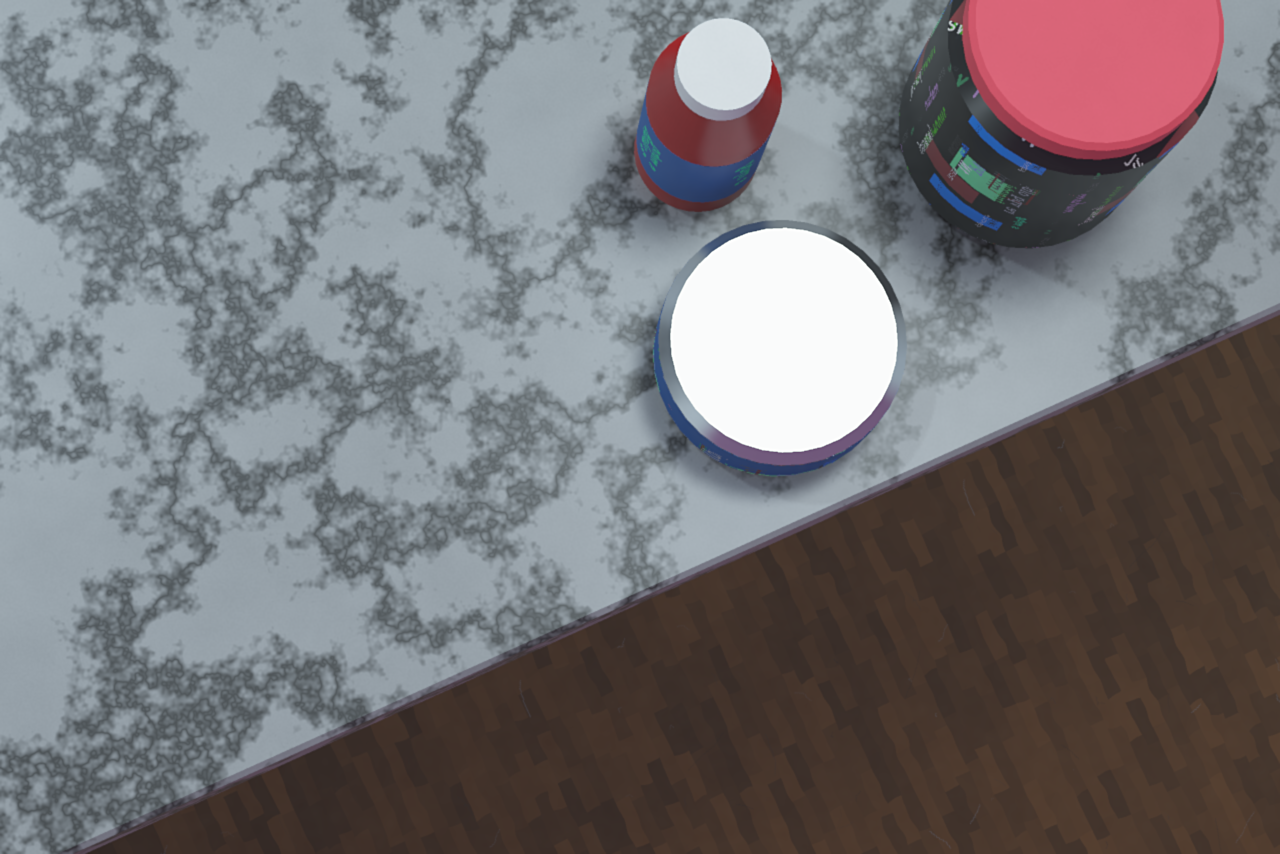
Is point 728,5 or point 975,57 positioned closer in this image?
point 975,57

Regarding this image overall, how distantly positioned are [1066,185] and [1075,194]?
12 millimetres

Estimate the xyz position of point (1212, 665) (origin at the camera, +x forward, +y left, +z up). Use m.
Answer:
(1.802, -0.352, -0.147)

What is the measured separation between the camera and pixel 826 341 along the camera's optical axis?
3.258ft

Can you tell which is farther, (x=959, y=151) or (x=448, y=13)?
(x=448, y=13)

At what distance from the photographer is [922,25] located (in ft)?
3.44

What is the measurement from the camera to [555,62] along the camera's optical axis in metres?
1.04

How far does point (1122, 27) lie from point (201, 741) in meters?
0.39

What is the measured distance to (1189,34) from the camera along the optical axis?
916 millimetres

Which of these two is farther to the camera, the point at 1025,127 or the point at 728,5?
the point at 728,5

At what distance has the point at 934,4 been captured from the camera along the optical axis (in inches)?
41.36

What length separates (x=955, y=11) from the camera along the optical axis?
93.2 cm

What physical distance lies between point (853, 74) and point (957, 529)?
79.3 cm

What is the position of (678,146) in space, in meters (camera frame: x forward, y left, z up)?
(0.958, -0.013, 0.092)

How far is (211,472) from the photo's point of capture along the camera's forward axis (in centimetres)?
100.8

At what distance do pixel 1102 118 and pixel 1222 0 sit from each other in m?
0.17

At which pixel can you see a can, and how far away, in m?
[779,347], 0.992 m

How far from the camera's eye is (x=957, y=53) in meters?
0.93
